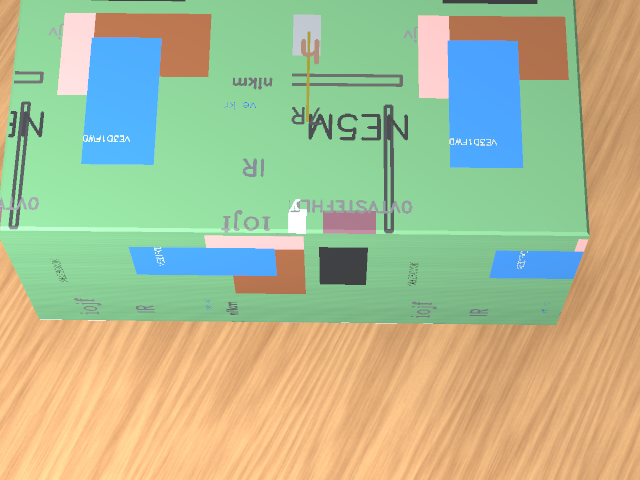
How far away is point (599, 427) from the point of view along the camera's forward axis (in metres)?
0.459

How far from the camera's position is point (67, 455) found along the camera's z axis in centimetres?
45.7

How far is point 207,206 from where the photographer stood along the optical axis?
413mm

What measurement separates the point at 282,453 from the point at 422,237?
8.7 cm

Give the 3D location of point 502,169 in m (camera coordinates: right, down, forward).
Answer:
(0.049, -0.019, 0.417)

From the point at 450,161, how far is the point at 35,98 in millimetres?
116

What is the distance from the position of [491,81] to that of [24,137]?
0.424ft

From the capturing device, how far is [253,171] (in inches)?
16.43

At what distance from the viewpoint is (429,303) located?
1.496 feet

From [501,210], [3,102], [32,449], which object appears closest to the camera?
[501,210]

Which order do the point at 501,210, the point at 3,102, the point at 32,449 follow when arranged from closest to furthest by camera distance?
the point at 501,210 → the point at 32,449 → the point at 3,102

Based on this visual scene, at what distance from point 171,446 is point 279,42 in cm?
12.3

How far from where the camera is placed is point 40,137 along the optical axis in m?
0.422

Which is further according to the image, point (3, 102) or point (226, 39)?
point (3, 102)

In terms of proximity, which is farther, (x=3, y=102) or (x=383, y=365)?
(x=3, y=102)

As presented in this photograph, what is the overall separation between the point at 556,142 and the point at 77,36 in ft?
0.449

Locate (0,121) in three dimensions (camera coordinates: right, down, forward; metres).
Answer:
(-0.104, -0.038, 0.502)

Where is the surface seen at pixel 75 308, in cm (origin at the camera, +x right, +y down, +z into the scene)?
(-7.3, 2.1, 46.4)

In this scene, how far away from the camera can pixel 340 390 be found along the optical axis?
1.523 feet

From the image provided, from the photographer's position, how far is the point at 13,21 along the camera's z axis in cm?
51.7

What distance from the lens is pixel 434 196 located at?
1.358ft

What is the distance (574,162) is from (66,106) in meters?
0.140
